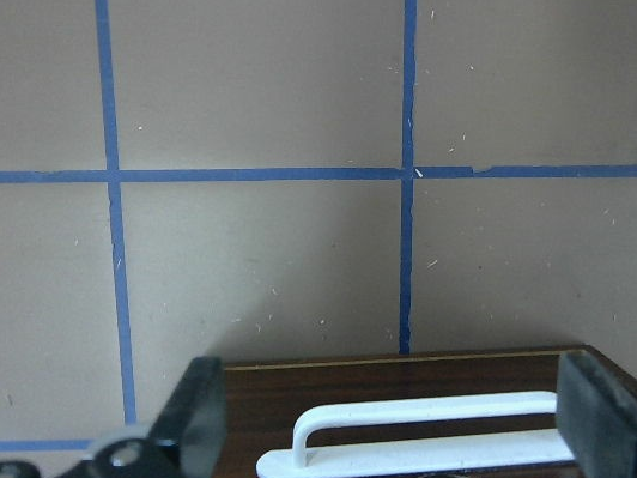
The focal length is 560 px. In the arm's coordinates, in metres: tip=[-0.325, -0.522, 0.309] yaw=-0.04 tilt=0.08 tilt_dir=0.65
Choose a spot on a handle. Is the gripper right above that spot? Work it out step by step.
Handle: pixel (425, 437)
Spot straight below the gripper: (351, 213)
Offset right in the image ≈ 0.041 m
Offset up in the image ≈ -0.133 m
Image right, in the arm's axes = (cos(yaw), sin(yaw)) = (cos(-0.04), sin(-0.04)) = (0.999, -0.040)
Image up, in the arm's axes = (-sin(yaw), cos(yaw)) = (0.040, 0.999)
Move = offset right × image right + offset up × image up = 0.041 × (0.999, -0.040) + (-0.133) × (0.040, 0.999) = (0.036, -0.135) m
New position = tip + move = (-0.325, -0.522) + (0.036, -0.135) = (-0.289, -0.657) m
Distance to move = √(0.036² + (-0.135)²) = 0.140 m
Lined up (within 0.02 m)? 0.140 ≥ 0.02, so no
